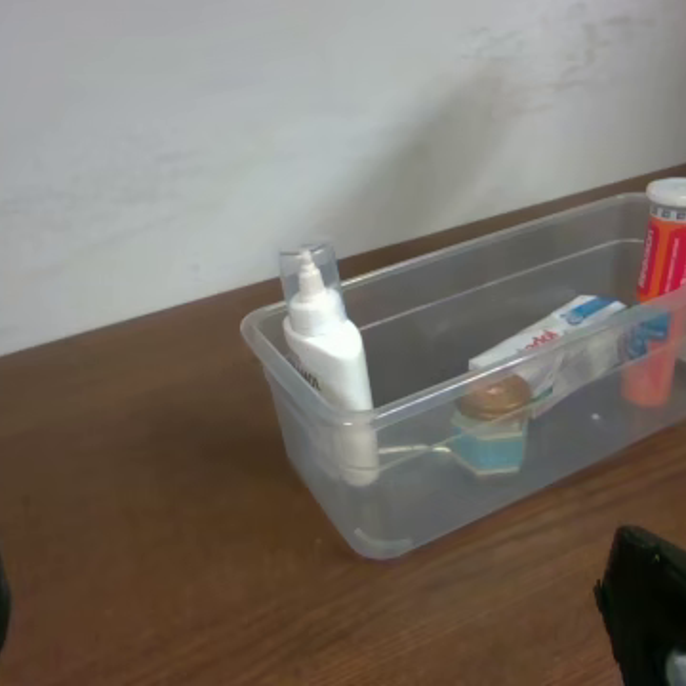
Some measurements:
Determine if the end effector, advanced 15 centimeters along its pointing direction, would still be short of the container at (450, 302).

Yes

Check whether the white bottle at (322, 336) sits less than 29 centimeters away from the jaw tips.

Yes

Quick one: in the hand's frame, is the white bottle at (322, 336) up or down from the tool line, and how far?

Down: 6.5 centimeters

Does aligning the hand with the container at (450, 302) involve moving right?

Yes

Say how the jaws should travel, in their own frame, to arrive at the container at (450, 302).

Right: 9.4 centimeters, then down: 8.5 centimeters, then forward: 31.4 centimeters

